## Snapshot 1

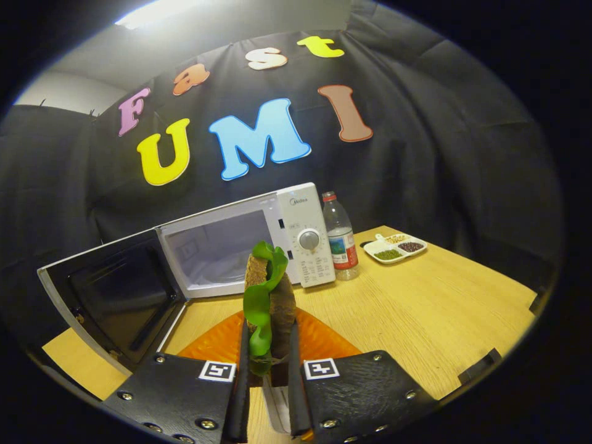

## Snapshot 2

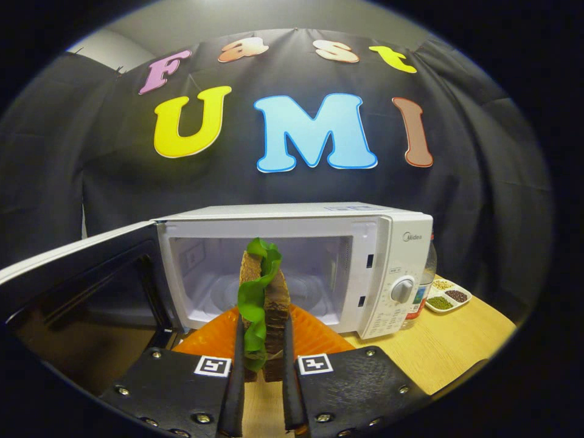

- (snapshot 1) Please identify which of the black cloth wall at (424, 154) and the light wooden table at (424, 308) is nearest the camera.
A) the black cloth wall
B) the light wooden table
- B) the light wooden table
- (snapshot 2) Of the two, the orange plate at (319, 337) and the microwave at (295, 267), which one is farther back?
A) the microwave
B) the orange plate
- A) the microwave
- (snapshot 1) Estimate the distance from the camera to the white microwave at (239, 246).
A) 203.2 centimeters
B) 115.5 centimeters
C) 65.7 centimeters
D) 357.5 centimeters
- C) 65.7 centimeters
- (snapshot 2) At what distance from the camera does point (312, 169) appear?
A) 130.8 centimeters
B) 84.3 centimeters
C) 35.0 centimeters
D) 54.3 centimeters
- D) 54.3 centimeters
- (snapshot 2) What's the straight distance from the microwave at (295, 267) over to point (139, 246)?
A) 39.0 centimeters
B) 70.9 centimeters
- A) 39.0 centimeters
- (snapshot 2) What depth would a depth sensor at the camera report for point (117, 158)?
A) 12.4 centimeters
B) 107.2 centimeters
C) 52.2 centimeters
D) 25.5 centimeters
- C) 52.2 centimeters
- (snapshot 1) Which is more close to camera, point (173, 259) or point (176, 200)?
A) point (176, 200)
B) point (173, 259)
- B) point (173, 259)
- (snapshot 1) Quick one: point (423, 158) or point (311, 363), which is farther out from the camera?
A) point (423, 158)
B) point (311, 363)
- A) point (423, 158)
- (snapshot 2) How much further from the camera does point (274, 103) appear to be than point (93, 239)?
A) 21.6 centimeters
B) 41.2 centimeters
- B) 41.2 centimeters
